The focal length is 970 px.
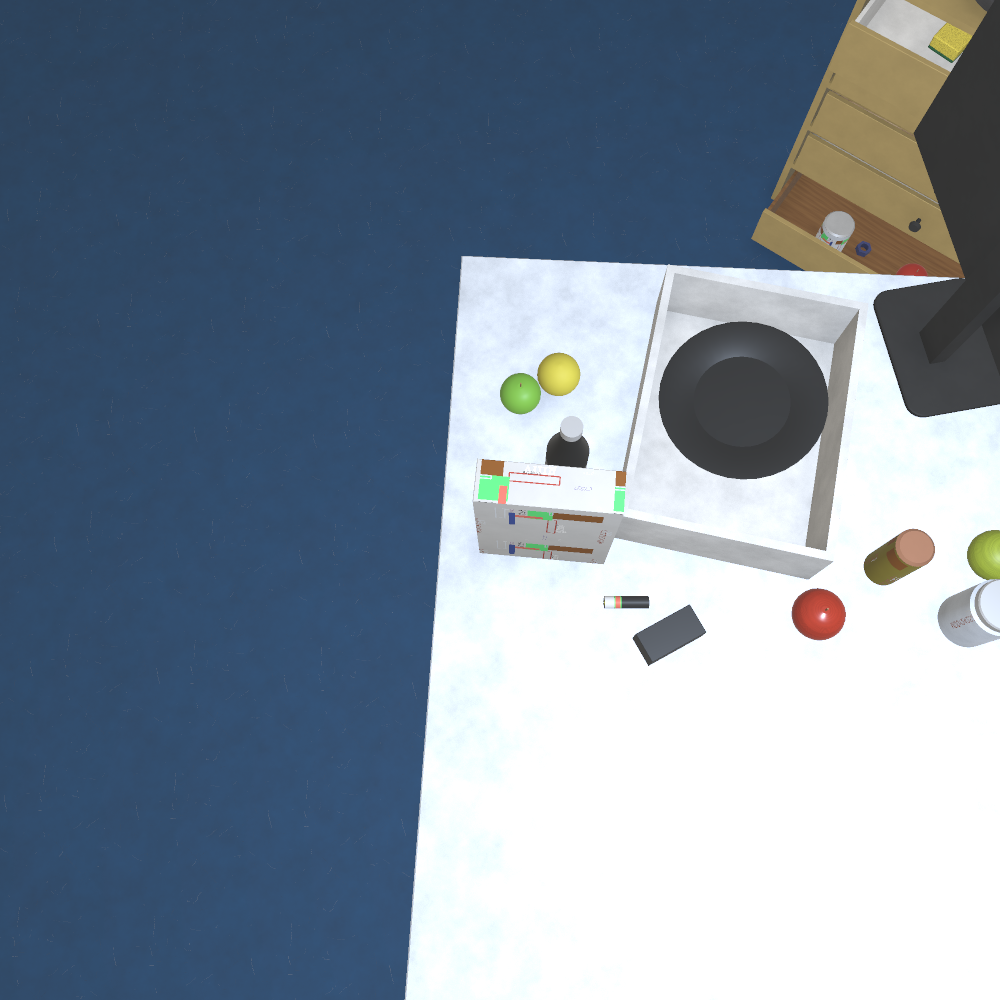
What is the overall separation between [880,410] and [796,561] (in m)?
0.32

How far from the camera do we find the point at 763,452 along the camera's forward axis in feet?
4.60

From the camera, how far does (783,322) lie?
1522mm

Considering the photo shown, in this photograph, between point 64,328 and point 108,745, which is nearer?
point 108,745

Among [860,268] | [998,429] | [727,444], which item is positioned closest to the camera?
[727,444]

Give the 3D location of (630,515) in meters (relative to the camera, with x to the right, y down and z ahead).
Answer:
(0.181, 0.021, 1.351)

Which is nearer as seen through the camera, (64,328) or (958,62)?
(958,62)

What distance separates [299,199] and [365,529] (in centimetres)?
91.8

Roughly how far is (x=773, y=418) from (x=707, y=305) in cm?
22.6

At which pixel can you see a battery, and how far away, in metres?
(626, 602), 1.419 metres

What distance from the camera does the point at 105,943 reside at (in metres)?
2.04

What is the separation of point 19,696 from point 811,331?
72.62 inches

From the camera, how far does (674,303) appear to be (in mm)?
1542

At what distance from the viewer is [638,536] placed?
142.9 centimetres

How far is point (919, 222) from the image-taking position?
7.402ft

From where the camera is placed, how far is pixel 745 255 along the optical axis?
2.49 metres

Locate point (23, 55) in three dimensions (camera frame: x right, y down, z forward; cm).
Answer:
(-131.7, -122.8, 269.4)

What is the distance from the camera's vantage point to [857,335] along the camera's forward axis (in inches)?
56.07
